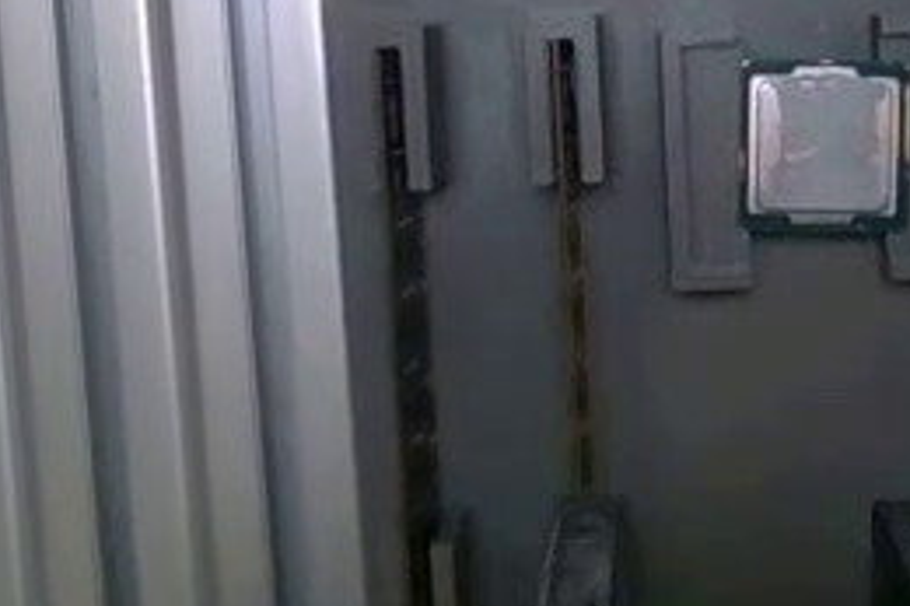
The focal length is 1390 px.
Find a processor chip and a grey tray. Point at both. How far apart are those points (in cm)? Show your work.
Processor chip: at (820, 148), depth ~ 29.4 cm
Grey tray: at (757, 422), depth ~ 30.8 cm
Offset in the image plane ~ 6.2 cm
Depth offset = 30.8 - 29.4 = 1.4 cm
Distance = sqrt(offset in the image plane**2 + depth offset**2) = sqrt(6.2**2 + 1.4**2) = 6.4 cm
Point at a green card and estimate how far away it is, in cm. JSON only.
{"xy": [575, 313], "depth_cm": 30.5}
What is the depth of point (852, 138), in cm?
29.4
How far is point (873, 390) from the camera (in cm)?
30.8
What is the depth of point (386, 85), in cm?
28.6
